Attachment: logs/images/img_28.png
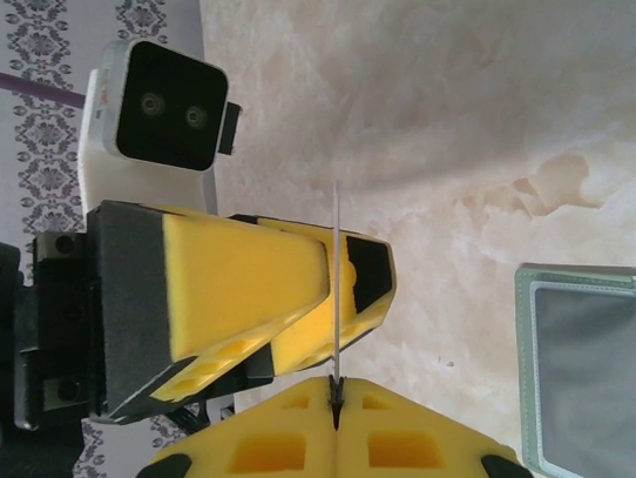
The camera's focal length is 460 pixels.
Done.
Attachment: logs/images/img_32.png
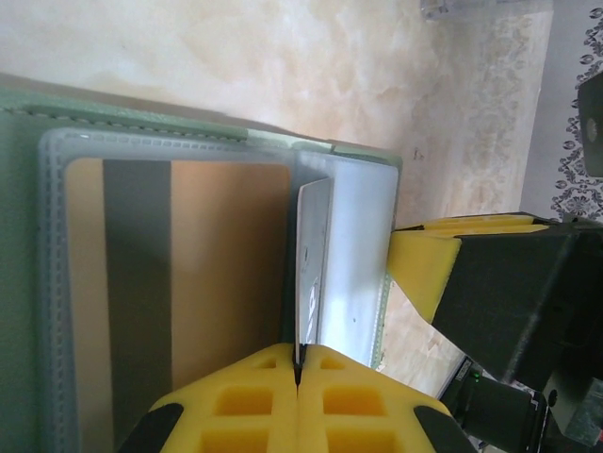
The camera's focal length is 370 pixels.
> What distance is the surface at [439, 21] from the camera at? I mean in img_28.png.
That's 26.8 cm.
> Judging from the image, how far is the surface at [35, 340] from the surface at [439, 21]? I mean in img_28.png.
25.7 cm or so.
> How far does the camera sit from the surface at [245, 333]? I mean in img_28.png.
Roughly 10.7 cm from the viewpoint.
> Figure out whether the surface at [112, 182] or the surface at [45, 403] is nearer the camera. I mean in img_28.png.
Closer: the surface at [45, 403]
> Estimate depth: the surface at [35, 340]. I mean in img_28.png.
Estimated at 13.6 cm.
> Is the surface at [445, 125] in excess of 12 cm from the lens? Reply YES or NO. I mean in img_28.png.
YES
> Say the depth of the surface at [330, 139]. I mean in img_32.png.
The surface at [330, 139] sits about 12.9 cm away.
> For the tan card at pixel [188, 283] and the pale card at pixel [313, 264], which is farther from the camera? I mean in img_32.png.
It would be the pale card.
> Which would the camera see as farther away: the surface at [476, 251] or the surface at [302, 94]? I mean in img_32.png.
That would be the surface at [476, 251].
